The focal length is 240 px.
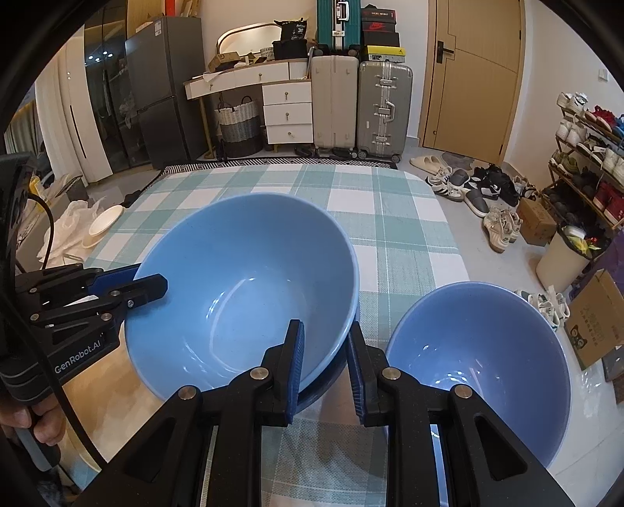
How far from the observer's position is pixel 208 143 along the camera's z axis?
188.2 centimetres

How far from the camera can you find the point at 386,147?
1627 millimetres

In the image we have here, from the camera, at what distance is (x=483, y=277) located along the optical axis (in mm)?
924

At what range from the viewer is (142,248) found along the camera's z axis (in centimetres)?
37.0

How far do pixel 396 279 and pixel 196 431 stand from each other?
0.289m

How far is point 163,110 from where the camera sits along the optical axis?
140.8cm

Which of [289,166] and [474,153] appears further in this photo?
[474,153]

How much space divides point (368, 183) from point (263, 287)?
1.203ft

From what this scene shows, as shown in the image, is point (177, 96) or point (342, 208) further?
point (177, 96)

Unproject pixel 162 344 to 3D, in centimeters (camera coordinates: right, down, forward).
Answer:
(-11.5, 5.3, 13.8)

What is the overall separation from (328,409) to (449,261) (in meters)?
0.266

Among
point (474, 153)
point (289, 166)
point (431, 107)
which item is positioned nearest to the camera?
point (289, 166)

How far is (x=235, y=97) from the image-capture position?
159.9cm

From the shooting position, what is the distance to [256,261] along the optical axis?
201mm

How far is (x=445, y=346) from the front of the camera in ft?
0.635

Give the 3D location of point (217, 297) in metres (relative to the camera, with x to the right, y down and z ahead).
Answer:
(-0.092, 0.024, 0.194)

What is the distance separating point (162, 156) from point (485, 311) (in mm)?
2642
